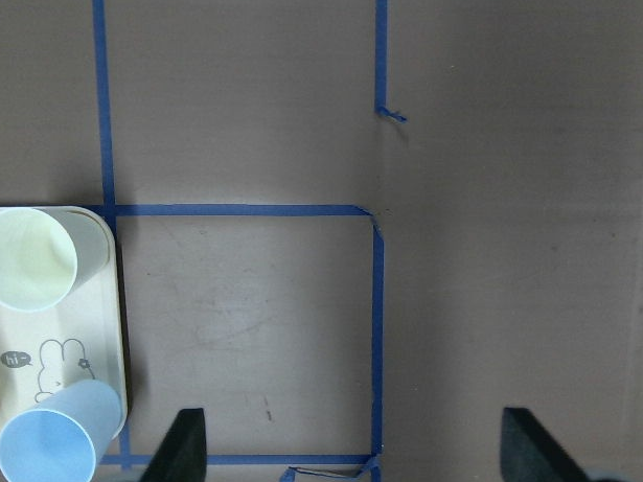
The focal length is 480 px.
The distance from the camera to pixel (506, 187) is 0.431 m.
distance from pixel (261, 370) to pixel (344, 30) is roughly 0.310 m
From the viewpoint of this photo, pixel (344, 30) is 0.412 m away.
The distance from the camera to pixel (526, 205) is 0.433 m.
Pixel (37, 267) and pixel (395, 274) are 0.313 m apart.
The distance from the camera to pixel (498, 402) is 0.457 m.
